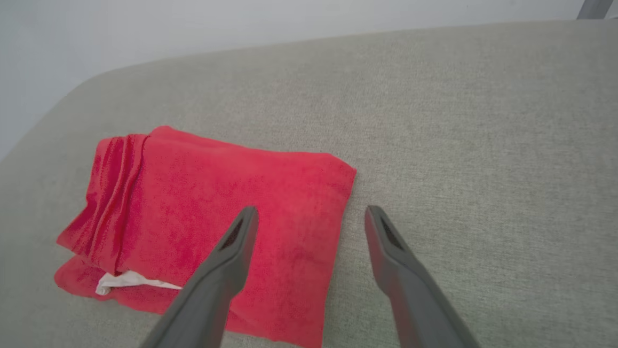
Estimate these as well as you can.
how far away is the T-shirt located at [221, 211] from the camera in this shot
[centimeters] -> 18.4 cm.
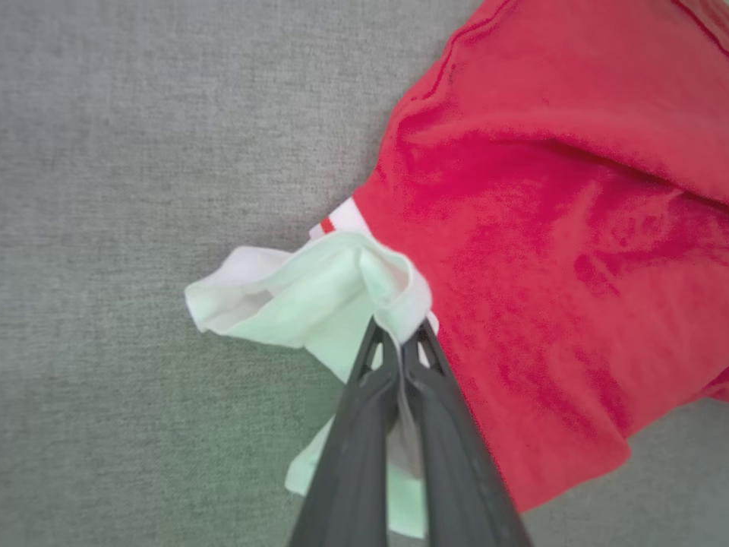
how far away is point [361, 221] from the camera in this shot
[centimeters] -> 12.7 cm.
